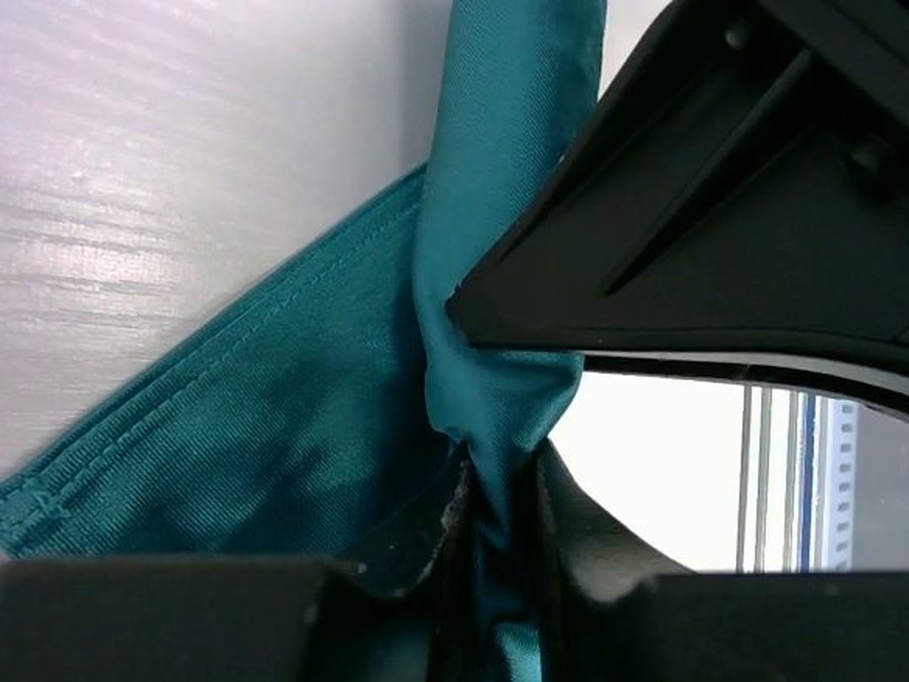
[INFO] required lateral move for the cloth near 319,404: left
